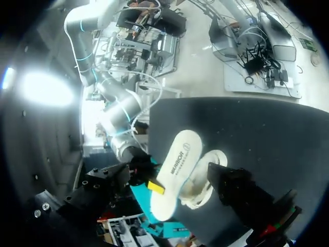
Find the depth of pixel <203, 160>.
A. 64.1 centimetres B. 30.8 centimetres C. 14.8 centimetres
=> B
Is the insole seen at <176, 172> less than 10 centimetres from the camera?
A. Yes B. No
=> B
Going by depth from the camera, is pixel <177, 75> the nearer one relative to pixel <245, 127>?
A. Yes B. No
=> B
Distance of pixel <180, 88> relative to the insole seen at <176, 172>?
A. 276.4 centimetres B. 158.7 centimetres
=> B
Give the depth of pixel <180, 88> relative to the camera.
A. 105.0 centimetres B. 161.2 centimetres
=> B
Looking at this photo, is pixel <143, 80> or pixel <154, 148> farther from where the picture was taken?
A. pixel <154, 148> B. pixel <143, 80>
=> B
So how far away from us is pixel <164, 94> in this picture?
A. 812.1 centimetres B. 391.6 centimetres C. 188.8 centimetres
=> C
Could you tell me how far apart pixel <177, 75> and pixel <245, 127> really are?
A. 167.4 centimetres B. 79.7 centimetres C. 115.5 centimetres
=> A
